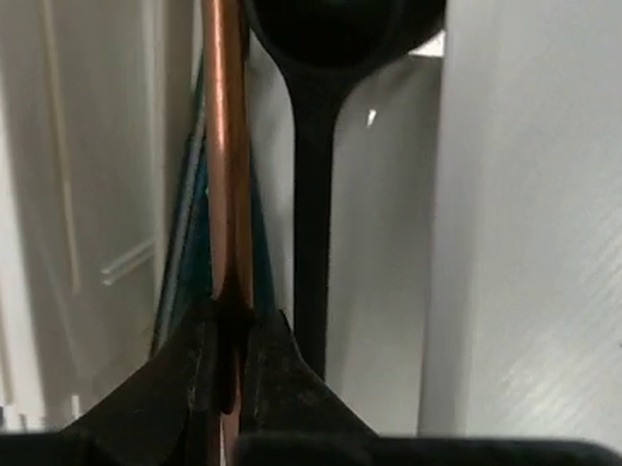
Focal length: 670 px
Measured from the camera, is pixel x=508, y=379 farther than pixel x=16, y=53? Reply YES or NO. -> YES
What distance is pixel x=354, y=70 from the camera at? In millimetres, please. -> 133 mm
Is pixel x=127, y=390 more remote from the camera than pixel x=123, y=154? Reply YES or NO. -> NO
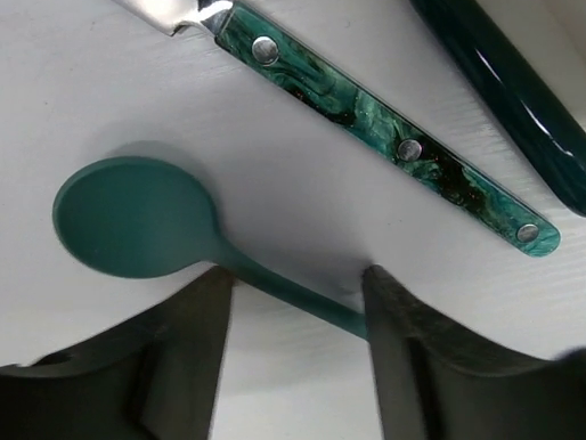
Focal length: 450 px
Measured from the camera, is pixel x=97, y=153 farther than pixel x=371, y=385? Reply YES or NO. -> NO
What distance is pixel x=239, y=219 from the camera at? In millimetres, please. -> 142 mm
Is pixel x=486, y=409 more remote from the camera than pixel x=379, y=225? Reply YES or NO. -> NO
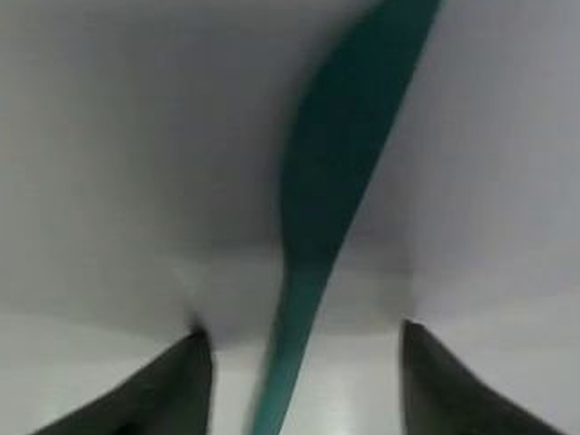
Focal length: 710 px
Measured from the camera, is pixel x=446, y=257 farther than pixel x=417, y=26? Reply YES or NO. -> YES
What distance is pixel x=489, y=283 from the camera at? In millimetres, please. -> 138 mm
Is pixel x=311, y=126 more remote from the camera than pixel x=124, y=351? Reply YES or NO. -> NO
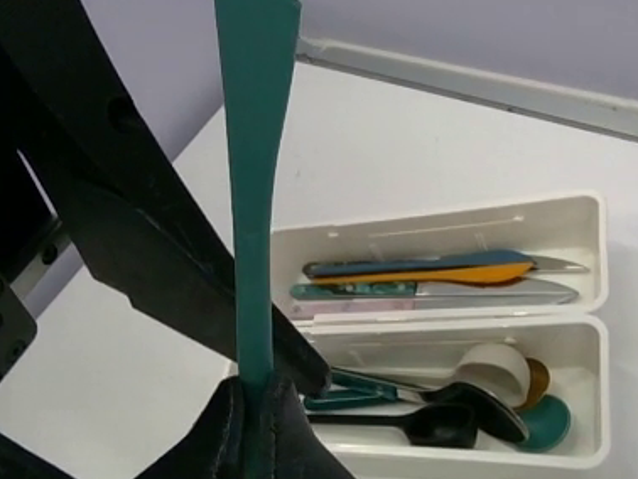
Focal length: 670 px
Measured from the camera, is pixel x=476, y=194 farther than pixel x=567, y=336? Reply YES or NO. -> YES
What distance is pixel x=628, y=387 from the camera at? In millimetres, please. -> 436 mm
Is pixel x=213, y=285 more remote from the camera than pixel x=385, y=164? Reply YES or NO. -> NO
